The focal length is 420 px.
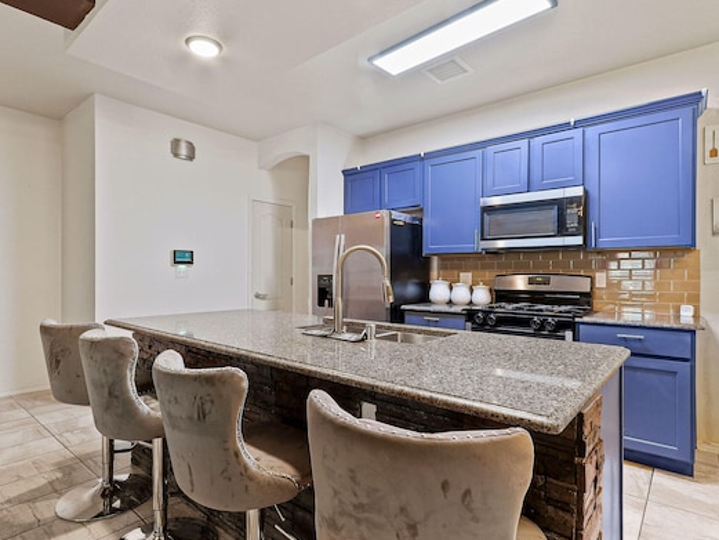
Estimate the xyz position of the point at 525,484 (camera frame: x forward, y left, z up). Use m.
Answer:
(0.72, -0.28, -0.37)

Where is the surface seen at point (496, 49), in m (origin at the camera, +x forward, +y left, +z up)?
(2.93, -0.93, 1.51)

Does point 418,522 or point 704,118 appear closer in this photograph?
point 418,522

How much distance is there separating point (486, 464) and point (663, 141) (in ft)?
9.89

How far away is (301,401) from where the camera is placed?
1612 millimetres

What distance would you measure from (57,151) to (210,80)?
8.40 ft

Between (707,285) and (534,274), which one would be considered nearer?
(707,285)

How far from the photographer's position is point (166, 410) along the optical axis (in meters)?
1.20

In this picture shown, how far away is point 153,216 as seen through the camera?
4.08 metres

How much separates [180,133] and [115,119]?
2.10 feet

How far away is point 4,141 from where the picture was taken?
390 centimetres

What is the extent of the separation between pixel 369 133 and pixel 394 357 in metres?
3.77

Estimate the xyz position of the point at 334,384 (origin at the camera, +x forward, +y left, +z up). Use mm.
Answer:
(1495, 90, -412)

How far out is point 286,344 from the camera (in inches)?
62.2

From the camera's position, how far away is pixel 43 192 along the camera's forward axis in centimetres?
413

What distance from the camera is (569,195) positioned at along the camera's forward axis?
10.2 ft

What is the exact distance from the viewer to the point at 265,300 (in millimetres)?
5140

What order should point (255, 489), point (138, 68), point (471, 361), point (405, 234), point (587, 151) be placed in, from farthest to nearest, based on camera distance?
point (405, 234) > point (587, 151) > point (138, 68) > point (471, 361) > point (255, 489)

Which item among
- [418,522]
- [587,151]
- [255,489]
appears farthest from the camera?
[587,151]

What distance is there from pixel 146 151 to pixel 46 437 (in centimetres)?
259

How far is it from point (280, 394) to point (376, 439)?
1050 mm

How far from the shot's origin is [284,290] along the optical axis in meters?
5.42

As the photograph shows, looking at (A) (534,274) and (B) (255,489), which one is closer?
(B) (255,489)
